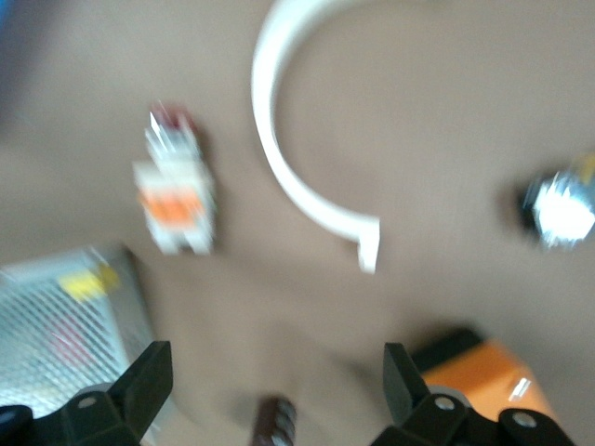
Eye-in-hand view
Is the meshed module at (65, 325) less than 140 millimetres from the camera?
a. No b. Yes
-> a.
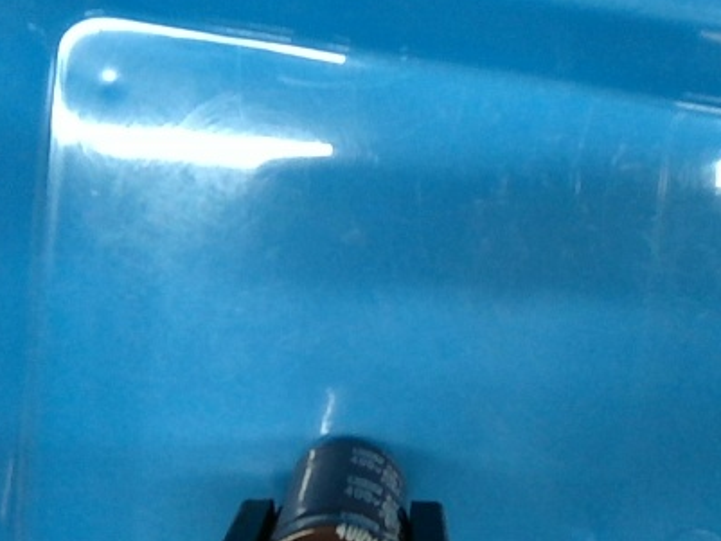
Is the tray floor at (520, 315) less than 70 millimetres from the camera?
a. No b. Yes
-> a.
